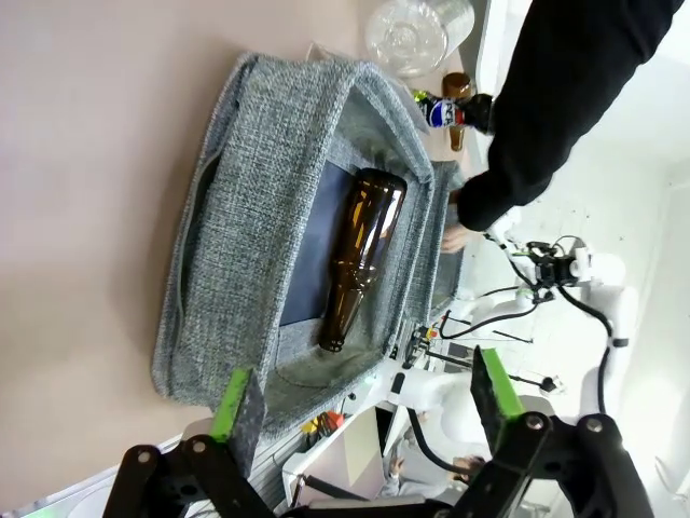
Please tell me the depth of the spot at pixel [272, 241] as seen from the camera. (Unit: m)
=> The distance between the lens and the spot at pixel [272, 241] is 0.180 metres.
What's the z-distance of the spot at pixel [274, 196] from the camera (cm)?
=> Measured from the camera, the spot at pixel [274, 196] is 18.0 centimetres away.
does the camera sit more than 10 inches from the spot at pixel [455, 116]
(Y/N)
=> Y
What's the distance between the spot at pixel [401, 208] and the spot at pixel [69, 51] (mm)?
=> The segment joining the spot at pixel [401, 208] and the spot at pixel [69, 51] has a length of 363 millimetres.
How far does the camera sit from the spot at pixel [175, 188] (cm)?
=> The estimated depth of the spot at pixel [175, 188] from the camera is 19.5 centimetres.
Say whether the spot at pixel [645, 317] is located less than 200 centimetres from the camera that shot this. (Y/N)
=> N
